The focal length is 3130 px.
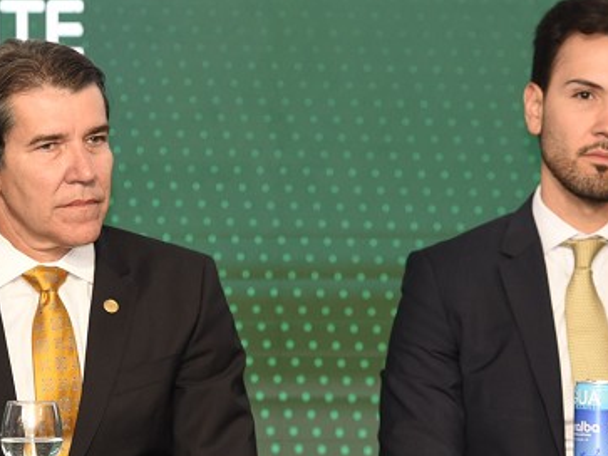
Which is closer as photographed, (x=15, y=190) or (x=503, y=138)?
(x=15, y=190)

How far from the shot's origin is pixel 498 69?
9.08m

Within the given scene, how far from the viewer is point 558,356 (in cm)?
737

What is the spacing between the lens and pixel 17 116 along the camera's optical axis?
6.98 meters

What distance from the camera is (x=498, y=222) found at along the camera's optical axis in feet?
25.7

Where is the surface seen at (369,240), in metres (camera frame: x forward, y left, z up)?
(9.08, -0.19, -0.04)

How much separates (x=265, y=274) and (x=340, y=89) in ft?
1.90

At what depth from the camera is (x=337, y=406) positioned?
9.16m

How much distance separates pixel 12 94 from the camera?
6946 millimetres

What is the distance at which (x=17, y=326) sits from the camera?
22.3 ft

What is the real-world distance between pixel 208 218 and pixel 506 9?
3.46 feet

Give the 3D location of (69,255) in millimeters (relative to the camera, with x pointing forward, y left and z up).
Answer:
(6986, 523, -62)

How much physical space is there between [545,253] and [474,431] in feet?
1.75

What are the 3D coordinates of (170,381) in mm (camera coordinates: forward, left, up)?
(6713, 288, -329)

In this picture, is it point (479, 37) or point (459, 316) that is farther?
point (479, 37)

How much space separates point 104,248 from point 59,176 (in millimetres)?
211

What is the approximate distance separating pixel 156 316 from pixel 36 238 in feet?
1.35

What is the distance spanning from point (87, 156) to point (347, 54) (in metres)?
2.22

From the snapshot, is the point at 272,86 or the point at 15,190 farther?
the point at 272,86

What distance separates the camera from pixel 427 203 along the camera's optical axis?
9077 millimetres

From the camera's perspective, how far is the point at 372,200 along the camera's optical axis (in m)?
9.06
